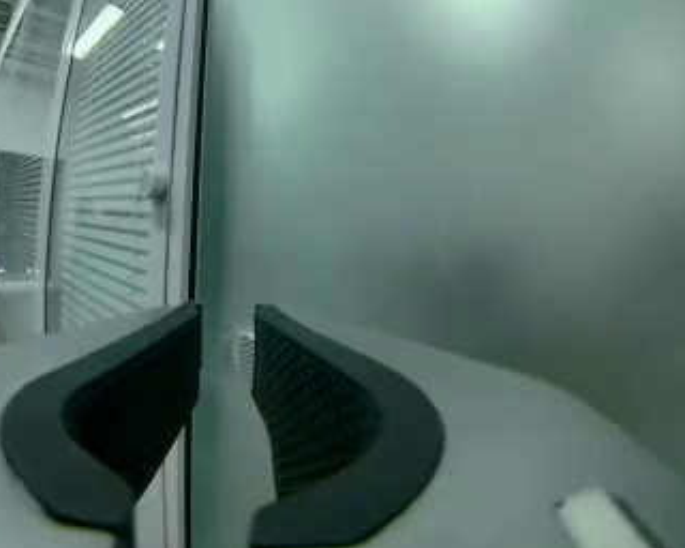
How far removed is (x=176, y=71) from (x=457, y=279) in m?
0.303

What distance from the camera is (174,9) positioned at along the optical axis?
9.17 inches

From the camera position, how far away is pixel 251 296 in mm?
259

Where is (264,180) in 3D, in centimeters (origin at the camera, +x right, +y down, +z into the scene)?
(-5.8, -7.0, 23.7)

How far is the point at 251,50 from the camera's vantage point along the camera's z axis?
220mm

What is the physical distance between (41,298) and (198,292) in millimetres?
474

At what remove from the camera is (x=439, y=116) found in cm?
17.3

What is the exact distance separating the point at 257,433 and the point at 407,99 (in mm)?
278

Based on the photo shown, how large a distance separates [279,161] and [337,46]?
0.095 meters

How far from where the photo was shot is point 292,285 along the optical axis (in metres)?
0.240

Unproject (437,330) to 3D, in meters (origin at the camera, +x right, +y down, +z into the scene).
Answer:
(0.053, 0.032, 0.197)

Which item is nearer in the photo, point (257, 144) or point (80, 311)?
point (257, 144)

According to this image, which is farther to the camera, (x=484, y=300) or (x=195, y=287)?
(x=195, y=287)

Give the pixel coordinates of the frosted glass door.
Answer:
[529,50]

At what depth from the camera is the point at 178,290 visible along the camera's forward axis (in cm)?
28.2

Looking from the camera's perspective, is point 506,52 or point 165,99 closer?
point 506,52

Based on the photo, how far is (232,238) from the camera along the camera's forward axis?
0.261 m

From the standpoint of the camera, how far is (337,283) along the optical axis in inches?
8.77
